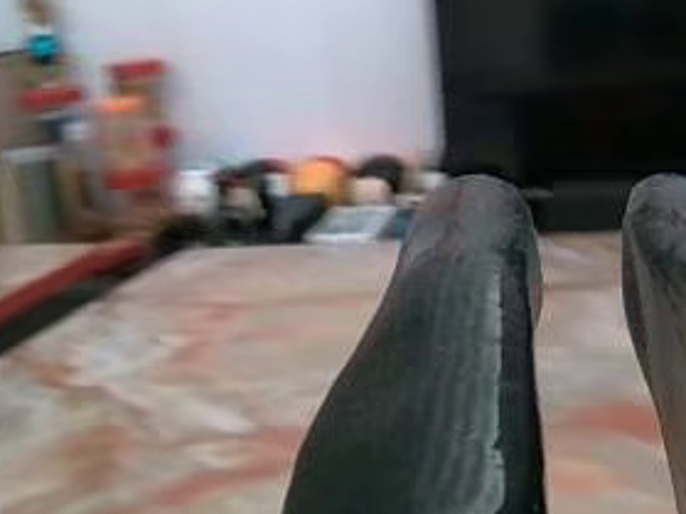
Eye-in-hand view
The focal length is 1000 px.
1. From the camera, how far is the surface at (453, 318) in inches? Answer in a sentence.
The depth of the surface at (453, 318) is 2.8 inches.
2. Please verify whether the lens is less than 10 inches from the surface at (111, 424).
No
3. From where this photo was taken, how far away is the surface at (279, 347) in inches? Answer in a sentence.
The surface at (279, 347) is at a depth of 27.1 inches.
4. I'd like the distance from the camera to the surface at (190, 490). Measure in inches. Answer in a sentence.
The surface at (190, 490) has a depth from the camera of 20.2 inches.
5. Could you estimate how much farther the surface at (129, 407) is from the camera than the surface at (394, 347) in inches? Answer in a sentence.
The distance from the camera to the surface at (129, 407) minus the distance to the surface at (394, 347) comes out to 21.9 inches.
6. From where this photo was taken, how far away is the surface at (156, 414) in inches? Answer in a sentence.
The distance from the camera to the surface at (156, 414) is 24.1 inches.
7. I need the actual distance from the surface at (279, 347) to the surface at (129, 407), not the on-screen one. Measure in inches. Answer in a sentence.
The Euclidean distance from the surface at (279, 347) to the surface at (129, 407) measures 4.2 inches.
